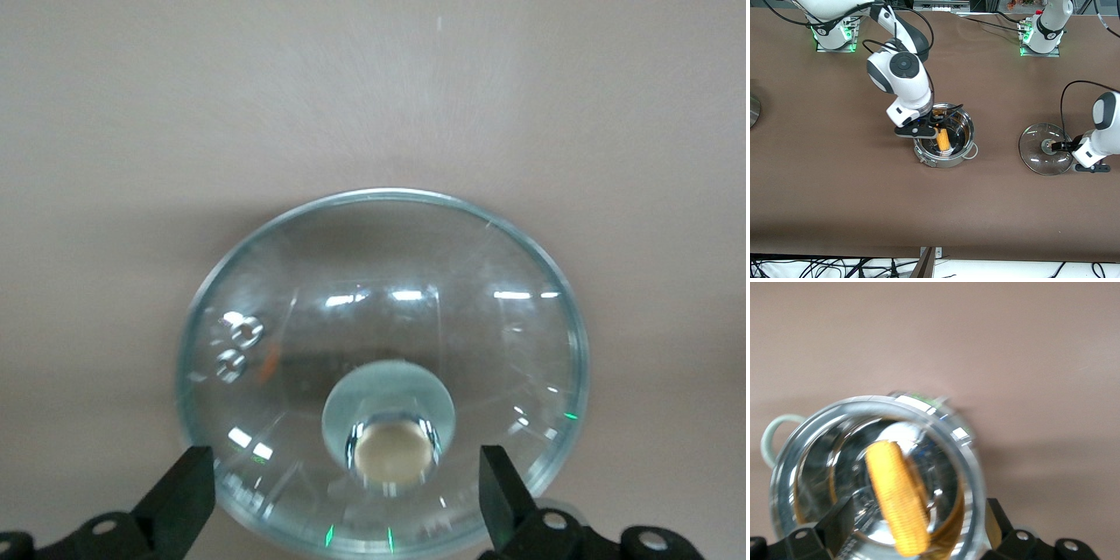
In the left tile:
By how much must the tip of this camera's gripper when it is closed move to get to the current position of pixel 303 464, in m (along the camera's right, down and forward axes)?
(-0.036, 0.051, 0.119)

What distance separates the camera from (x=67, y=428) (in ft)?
0.870

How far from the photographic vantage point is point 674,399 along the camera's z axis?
288 millimetres

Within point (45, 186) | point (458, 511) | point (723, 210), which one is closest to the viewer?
point (45, 186)

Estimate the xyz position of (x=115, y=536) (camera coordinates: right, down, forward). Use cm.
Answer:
(-5.9, 5.6, 10.0)

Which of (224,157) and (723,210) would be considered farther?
(723,210)

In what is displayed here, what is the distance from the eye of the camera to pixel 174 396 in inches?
10.40

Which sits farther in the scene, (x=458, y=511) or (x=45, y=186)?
(x=458, y=511)

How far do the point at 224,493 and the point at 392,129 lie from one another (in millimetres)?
243

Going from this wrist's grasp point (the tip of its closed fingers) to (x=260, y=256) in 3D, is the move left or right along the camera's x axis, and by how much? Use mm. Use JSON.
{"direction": "left", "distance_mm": 53}

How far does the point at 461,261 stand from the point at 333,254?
0.236ft

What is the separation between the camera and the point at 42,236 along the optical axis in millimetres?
234

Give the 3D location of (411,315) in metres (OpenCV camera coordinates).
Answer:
(0.020, 0.017, 0.259)

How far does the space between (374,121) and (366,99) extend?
0.012 meters

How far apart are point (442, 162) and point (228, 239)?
4.73 inches

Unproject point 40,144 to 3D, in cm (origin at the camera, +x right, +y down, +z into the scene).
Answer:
(-16.6, -7.0, 22.2)

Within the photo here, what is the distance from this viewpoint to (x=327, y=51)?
219mm

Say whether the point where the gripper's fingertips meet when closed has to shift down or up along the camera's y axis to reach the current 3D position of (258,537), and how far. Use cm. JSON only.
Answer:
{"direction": "down", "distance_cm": 10.5}

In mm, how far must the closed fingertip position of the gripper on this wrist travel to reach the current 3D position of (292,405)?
114

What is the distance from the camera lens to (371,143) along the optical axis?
232mm

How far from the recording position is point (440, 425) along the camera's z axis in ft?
0.822

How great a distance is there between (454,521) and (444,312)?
5.85 inches

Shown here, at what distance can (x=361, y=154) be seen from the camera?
233mm

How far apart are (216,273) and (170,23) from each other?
0.123m

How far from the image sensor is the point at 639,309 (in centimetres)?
26.8

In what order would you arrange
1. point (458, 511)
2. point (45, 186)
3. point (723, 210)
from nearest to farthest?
1. point (45, 186)
2. point (723, 210)
3. point (458, 511)
